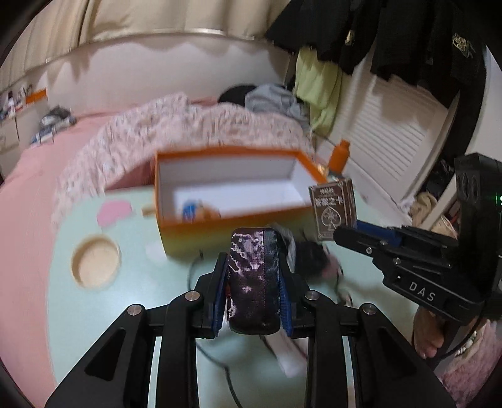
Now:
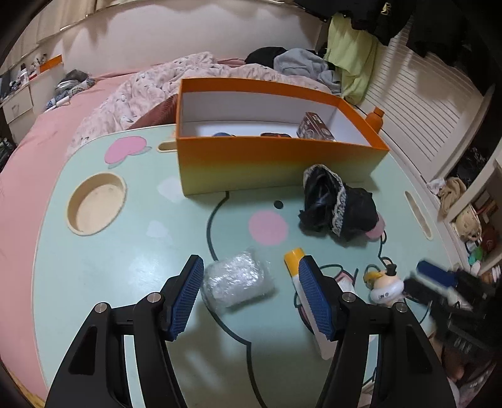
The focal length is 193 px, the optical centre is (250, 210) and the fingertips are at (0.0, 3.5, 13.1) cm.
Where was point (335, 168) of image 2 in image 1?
[290, 225]
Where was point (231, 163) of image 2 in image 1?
[202, 234]
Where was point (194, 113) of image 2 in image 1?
[170, 179]
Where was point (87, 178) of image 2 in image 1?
[84, 238]
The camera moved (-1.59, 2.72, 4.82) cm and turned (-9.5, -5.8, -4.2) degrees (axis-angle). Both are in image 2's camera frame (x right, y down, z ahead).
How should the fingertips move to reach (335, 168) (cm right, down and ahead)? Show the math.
In image 1: (290, 225)
Lens distortion: too large to triangulate
Depth by eye ≈ 19.3 cm
Right of the camera ≈ 9.3 cm
Down from the camera ≈ -4.5 cm
From the fingertips = (right, down, depth) - fingertips = (9.3, -4.5, 19.3) - (0.0, 3.5, 13.1) = (9.3, -8.0, 6.2) cm
Between the fingers? no
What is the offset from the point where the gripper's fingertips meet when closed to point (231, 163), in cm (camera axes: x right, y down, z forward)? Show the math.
In image 1: (202, 234)
Lens distortion: small
Without the rotation = (202, 234) rotated by (9.5, 5.8, 4.2) degrees = (222, 199)
Shift in y = 199 - 163 = 36 px
Pixels from centre = 199 - 210 = -11 px
Depth = (focal length × move down - pixels from centre × move ahead) / shift = (193 × 2.72 - (-11) × 4.82) / 36 = (524.96 - (-53.02)) / 36 = 577.98 / 36 = 16.1 cm
Right of the camera = (x - centre x) × depth / focal length = (231 - 250) × 16.1 / 193 = -1.6 cm
Down from the camera = (y - centre y) × depth / focal length = (163 - 210) × 16.1 / 193 = -3.9 cm
From the fingertips = (right, down, depth) - fingertips = (-1.6, -3.9, 16.1) - (0.0, 3.5, 13.1) = (-1.6, -7.4, 3.0) cm
Between the fingers? no
